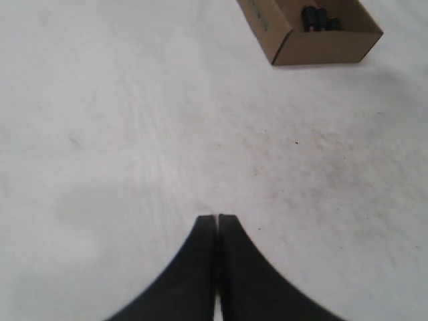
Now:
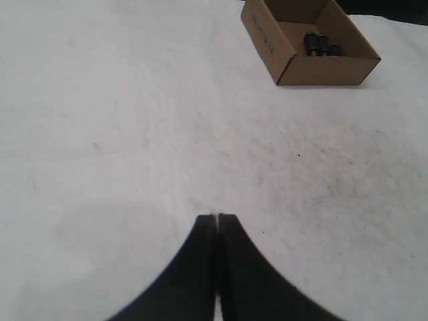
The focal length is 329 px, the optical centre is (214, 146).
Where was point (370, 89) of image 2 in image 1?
[371, 66]
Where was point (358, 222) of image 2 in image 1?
[360, 213]
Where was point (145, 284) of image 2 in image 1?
[132, 295]
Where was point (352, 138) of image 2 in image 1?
[353, 121]
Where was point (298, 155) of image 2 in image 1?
[296, 142]
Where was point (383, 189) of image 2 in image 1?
[386, 176]
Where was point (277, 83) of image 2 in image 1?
[272, 63]
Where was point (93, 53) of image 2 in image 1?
[68, 35]
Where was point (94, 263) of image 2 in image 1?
[75, 274]
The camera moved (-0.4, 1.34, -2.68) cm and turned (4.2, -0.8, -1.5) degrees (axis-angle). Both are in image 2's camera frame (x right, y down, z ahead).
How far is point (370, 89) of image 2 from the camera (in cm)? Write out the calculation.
Match in image 1: (371, 66)
Lens distortion: small
Without the rotation = (371, 66) rotated by (-4.2, 0.8, 1.5) degrees = (376, 95)
Parallax in x = 376 − 370 = 6 px, too small to triangulate
Estimated depth ≈ 48.3 cm
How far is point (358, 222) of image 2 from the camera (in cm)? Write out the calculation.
Match in image 1: (360, 213)
Lens distortion: small
Without the rotation = (360, 213) rotated by (-4.2, 0.8, 1.5) degrees = (366, 243)
Parallax in y = 243 − 222 = 21 px
Pixels from centre = 243 − 146 = 97 px
Depth = (focal length × move down − pixels from centre × move ahead) ÷ parallax = (329 × 1.34 − 97 × (-2.68)) ÷ 21 = (440.86 − (-259.96)) ÷ 21 = 700.82 ÷ 21 = 33.4 cm
